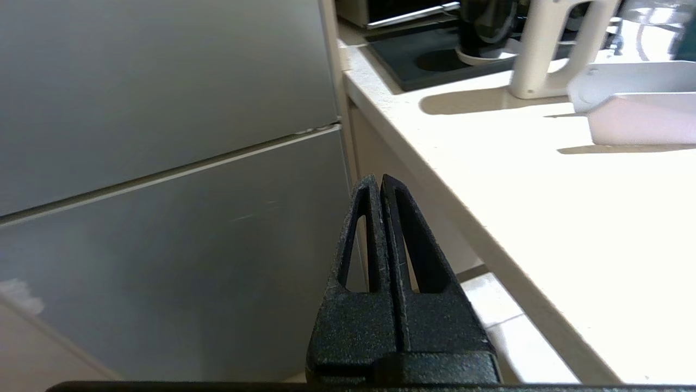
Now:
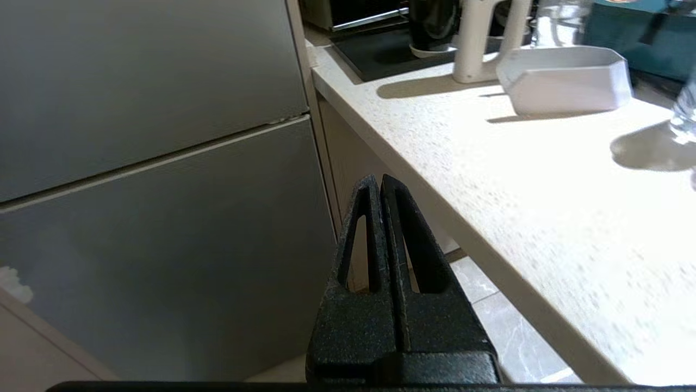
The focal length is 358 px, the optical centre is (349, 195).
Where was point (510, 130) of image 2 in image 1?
[583, 161]
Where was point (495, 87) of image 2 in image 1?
[563, 106]
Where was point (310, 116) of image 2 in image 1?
[340, 127]
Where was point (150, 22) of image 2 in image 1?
[166, 21]
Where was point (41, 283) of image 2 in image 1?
[51, 294]
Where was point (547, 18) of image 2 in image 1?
[634, 24]
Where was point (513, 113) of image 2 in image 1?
[590, 142]
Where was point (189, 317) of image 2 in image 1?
[203, 329]
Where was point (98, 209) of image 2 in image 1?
[109, 221]
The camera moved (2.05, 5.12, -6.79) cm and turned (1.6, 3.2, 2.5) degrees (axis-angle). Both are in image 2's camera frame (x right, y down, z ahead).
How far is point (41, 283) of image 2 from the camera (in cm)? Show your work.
In image 1: (51, 294)
Lens distortion: small
Without the rotation = (51, 294) rotated by (-1.6, -3.2, -2.5) degrees = (18, 324)
Shift in y = 324 - 283 = 41 px
Pixels from centre = 324 - 195 = 129 px
Depth = (focal length × move down - pixels from centre × move ahead) / shift = (358 × 5.12 - 129 × (-6.79)) / 41 = (1832.96 - (-875.91)) / 41 = 2708.87 / 41 = 66.1 cm
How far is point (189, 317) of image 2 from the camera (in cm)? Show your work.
In image 1: (203, 329)
Lens distortion: small
Without the rotation = (203, 329) rotated by (-1.6, -3.2, -2.5) degrees = (184, 351)
Shift in y = 351 - 317 = 34 px
Pixels from centre = 351 - 195 = 156 px
Depth = (focal length × move down - pixels from centre × move ahead) / shift = (358 × 5.12 - 156 × (-6.79)) / 34 = (1832.96 - (-1059.24)) / 34 = 2892.2 / 34 = 85.1 cm
